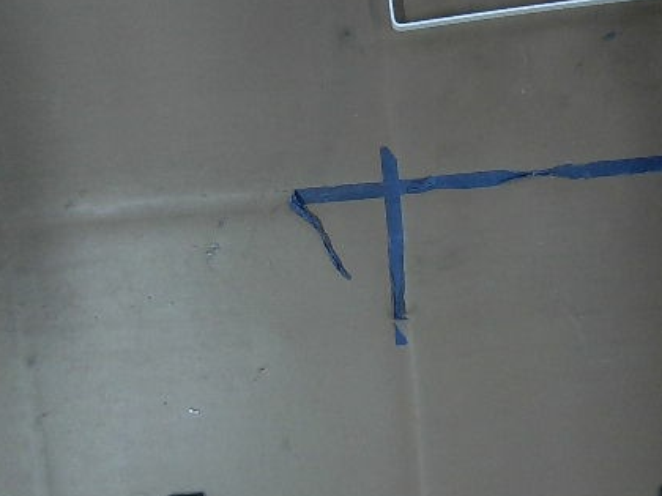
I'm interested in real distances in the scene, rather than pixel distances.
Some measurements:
As the crow flies, the spot at pixel (60, 337) to the spot at pixel (238, 345) is 12 cm.
Between the spot at pixel (52, 210) and the spot at pixel (659, 477), the distance is 43 cm.
Between the spot at pixel (604, 367) and the spot at pixel (478, 375), the distance is 8 cm.
